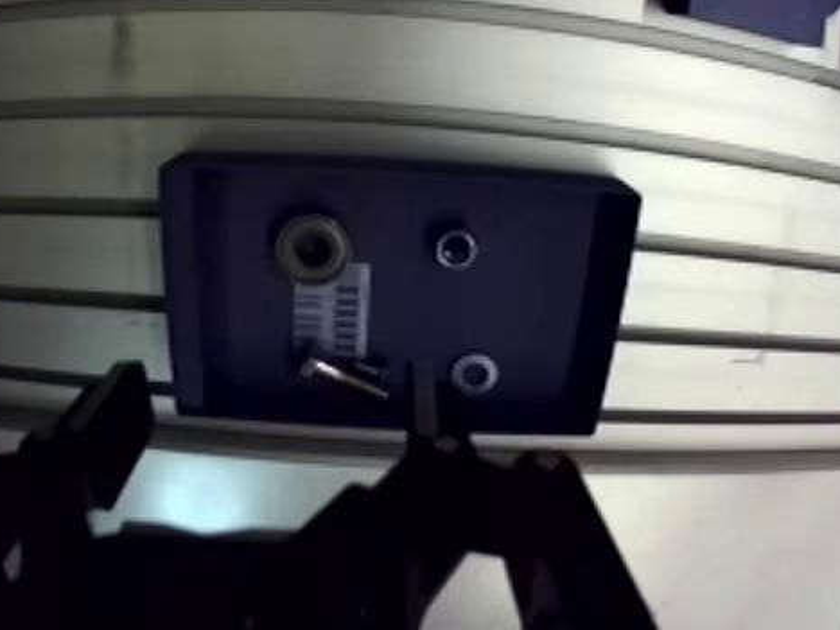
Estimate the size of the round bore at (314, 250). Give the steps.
Physical span ≈ 3.4 cm
Edge pixels: (275, 250), (350, 250)
Span in pixels = 350 − 275 = 75 px
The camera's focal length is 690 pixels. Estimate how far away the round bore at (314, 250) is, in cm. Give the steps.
Distance from the camera = focal length × physical span / span in pixels = 690 × 3.4 / 75 = 31.3 cm
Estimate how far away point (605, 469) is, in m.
0.369
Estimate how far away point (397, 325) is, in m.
0.334
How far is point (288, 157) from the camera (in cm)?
29.5
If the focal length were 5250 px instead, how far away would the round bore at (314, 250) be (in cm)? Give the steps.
Distance from the camera = focal length × physical span / span in pixels = 5250 × 3.4 / 75 = 238.0 cm
